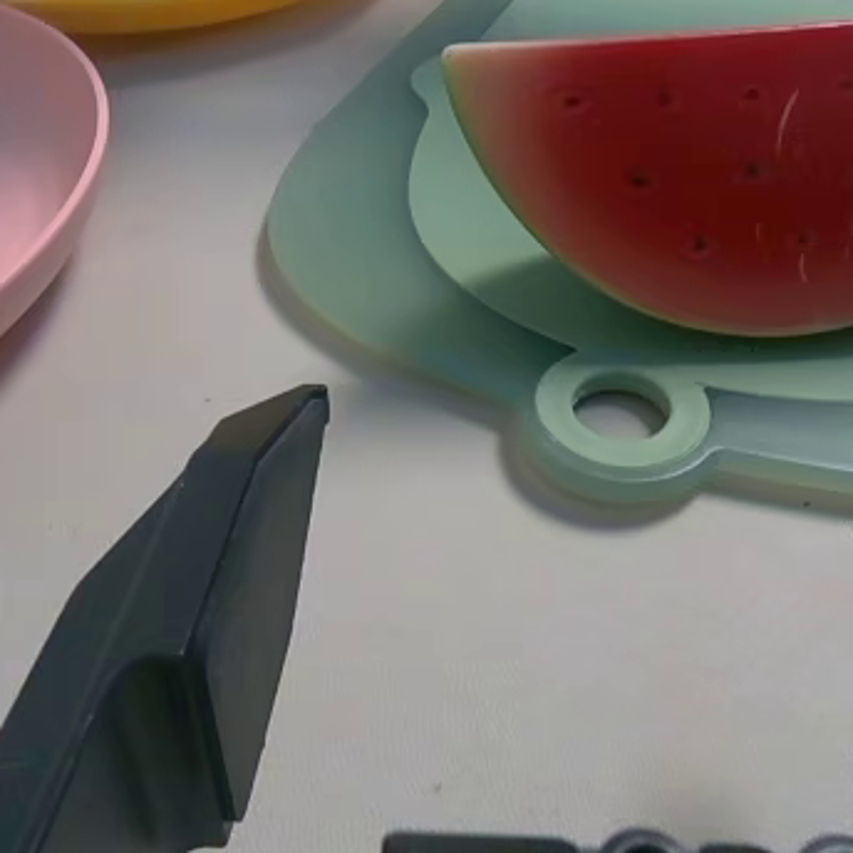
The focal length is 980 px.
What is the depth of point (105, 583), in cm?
8.5
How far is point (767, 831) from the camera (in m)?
0.143
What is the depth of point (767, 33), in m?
0.176
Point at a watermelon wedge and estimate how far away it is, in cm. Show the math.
Position in the image: (782, 182)
Edges: (793, 29), (817, 330)
Size in the image = sqrt((817 - 793)^2 + (330 - 29)^2) = 302 px
True size ≈ 5.8 cm
Depth = focal length * true size / size in the image = 980 * 5.8 / 302 = 18.8 cm
